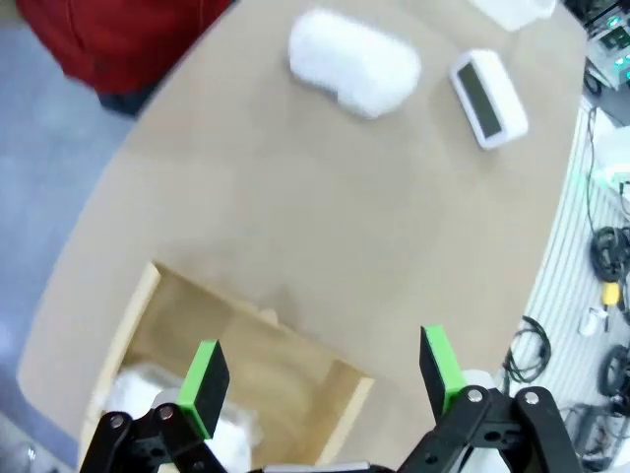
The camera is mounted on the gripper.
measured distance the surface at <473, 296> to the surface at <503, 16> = 19.5 in.
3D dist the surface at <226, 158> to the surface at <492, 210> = 14.8 in.
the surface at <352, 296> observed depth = 16.9 in.
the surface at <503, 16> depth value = 19.2 in.
